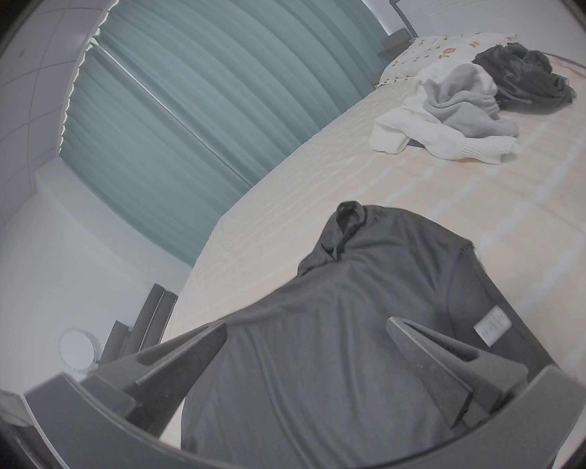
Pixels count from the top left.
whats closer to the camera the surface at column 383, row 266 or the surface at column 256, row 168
the surface at column 383, row 266
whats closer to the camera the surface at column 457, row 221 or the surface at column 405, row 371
the surface at column 405, row 371
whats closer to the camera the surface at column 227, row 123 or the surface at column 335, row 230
the surface at column 335, row 230
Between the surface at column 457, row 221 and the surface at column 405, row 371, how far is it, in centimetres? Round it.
They're about 18 cm apart.
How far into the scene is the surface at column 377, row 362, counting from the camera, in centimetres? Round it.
Estimated at 14 cm.
